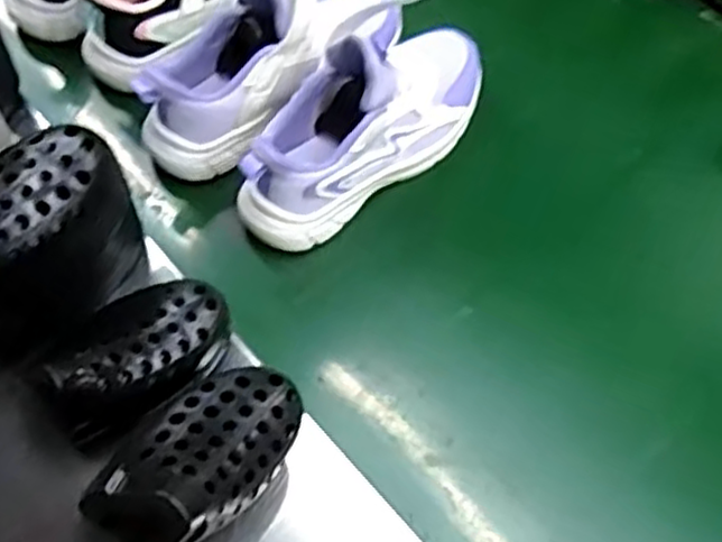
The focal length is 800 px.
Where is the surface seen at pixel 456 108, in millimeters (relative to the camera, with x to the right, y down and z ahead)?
(83, -141, 696)

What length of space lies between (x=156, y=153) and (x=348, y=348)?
0.760 ft

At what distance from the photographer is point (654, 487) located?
591 millimetres

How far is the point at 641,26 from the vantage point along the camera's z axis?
2.692 feet

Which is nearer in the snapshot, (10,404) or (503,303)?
(10,404)

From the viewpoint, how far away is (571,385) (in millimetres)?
622

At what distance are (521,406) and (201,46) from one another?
39.1 cm

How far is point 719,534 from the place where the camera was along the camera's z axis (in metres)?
0.577

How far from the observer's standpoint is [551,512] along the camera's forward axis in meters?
0.590

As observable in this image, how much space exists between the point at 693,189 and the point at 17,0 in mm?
612

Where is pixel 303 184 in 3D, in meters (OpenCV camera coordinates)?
(-0.044, -0.066, 0.611)

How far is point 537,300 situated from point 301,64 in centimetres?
27.2

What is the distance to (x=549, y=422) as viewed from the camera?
2.007 ft

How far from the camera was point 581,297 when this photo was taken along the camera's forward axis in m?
0.644

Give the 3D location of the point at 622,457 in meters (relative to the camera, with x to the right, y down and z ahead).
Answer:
(0.196, 0.140, 0.599)

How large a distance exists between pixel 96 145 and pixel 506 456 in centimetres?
37.0

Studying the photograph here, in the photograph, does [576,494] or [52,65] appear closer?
[576,494]

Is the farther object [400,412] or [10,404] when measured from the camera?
[400,412]

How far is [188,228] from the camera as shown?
2.396 feet

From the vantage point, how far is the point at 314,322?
0.652m

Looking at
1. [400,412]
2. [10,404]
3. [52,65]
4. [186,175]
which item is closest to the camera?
[10,404]

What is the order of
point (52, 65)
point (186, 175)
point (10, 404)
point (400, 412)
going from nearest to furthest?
1. point (10, 404)
2. point (400, 412)
3. point (186, 175)
4. point (52, 65)

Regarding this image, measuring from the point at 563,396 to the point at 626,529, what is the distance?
0.343 feet
